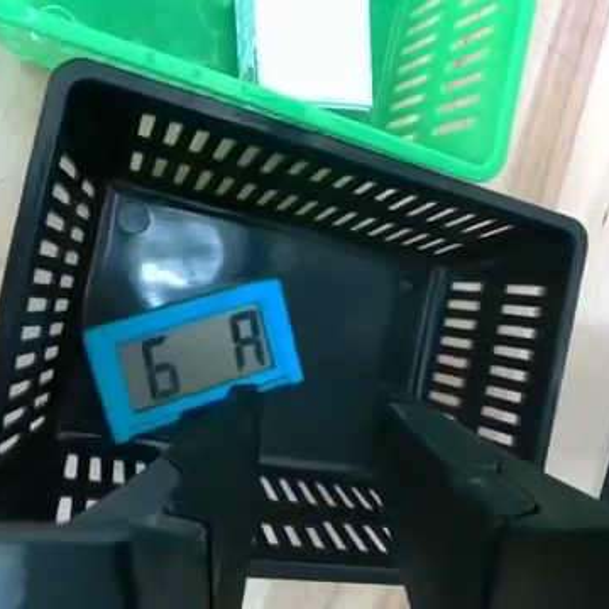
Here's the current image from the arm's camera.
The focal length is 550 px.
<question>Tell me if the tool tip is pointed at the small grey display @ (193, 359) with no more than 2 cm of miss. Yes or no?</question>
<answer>No</answer>
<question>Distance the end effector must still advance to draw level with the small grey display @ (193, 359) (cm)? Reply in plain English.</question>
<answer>Along the tool axis, the small grey display @ (193, 359) sits beyond the tool tip by 5.8 cm.</answer>
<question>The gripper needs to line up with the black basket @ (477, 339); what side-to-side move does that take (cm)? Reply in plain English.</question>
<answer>The sideways correction needed to align the end effector with the black basket @ (477, 339) is 6.2 cm right.</answer>
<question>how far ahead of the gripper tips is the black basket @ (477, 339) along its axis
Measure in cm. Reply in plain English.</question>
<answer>Measured along the approach axis, the fingertips are short of the black basket @ (477, 339) by 7.8 cm.</answer>
